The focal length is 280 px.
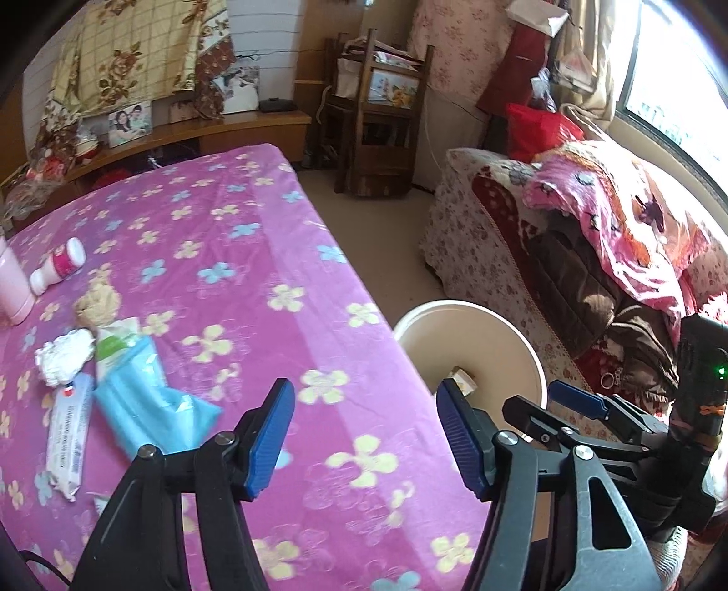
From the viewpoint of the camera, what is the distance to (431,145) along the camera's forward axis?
1321mm

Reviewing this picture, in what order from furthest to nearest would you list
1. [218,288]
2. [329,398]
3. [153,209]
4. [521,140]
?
[521,140], [153,209], [218,288], [329,398]

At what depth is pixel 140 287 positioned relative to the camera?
0.256 m

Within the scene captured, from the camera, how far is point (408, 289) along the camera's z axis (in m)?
0.977

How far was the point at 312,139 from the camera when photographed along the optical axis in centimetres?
143.3

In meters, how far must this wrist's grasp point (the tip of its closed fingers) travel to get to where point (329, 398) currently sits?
0.102

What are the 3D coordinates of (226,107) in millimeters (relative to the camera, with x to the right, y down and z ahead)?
(-724, -1084, 1050)

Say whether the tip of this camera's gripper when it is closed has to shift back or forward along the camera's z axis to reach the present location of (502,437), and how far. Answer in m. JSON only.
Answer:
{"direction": "back", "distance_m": 0.057}

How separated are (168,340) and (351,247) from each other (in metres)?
0.925

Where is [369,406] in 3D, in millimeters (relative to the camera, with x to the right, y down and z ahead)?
(5, 78, 223)

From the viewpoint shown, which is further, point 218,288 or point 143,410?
point 218,288

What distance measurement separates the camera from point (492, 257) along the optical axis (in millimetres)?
703

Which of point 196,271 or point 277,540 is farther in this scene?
point 196,271

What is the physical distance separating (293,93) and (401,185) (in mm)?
847

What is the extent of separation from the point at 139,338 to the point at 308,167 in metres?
1.636

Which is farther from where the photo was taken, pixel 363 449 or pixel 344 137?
pixel 344 137

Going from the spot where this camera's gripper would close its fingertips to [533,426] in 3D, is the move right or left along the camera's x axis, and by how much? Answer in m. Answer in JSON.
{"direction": "right", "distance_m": 0.094}

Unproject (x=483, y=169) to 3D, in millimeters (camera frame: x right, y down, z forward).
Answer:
(321, -384, 629)

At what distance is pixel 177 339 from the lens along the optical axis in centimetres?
22.6

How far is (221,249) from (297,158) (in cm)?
121.4

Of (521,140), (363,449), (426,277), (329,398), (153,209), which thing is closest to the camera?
(363,449)

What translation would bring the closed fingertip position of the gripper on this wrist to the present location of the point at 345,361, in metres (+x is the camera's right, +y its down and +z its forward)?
(-0.016, 0.009, 0.117)

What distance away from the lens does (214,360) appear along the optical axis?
22.2cm

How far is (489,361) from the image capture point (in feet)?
1.593

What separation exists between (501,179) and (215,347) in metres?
0.715

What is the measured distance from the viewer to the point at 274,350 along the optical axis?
0.242m

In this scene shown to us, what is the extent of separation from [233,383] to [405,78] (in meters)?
1.471
